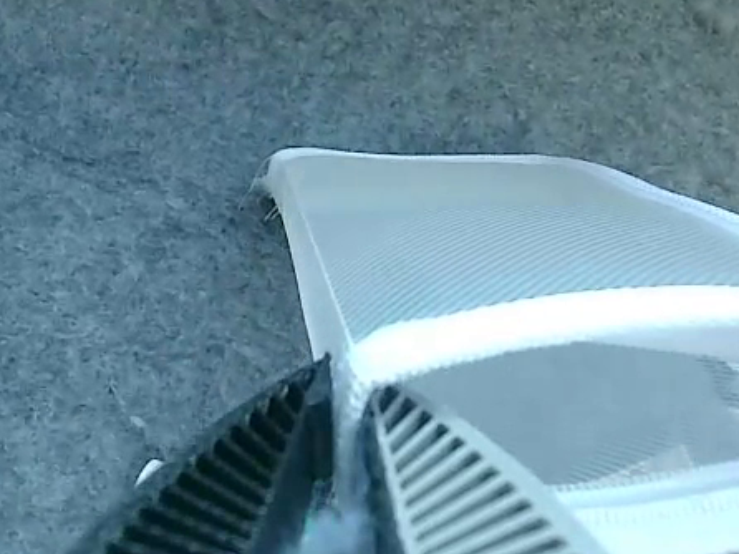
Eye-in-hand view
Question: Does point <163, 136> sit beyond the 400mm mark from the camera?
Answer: No.

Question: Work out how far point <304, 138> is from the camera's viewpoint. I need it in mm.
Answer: 323

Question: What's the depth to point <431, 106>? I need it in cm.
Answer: 33.4

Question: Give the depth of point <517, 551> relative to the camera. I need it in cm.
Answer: 8.7

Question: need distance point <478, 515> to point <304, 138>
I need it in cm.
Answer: 25.0

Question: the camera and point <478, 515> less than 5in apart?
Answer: Yes.

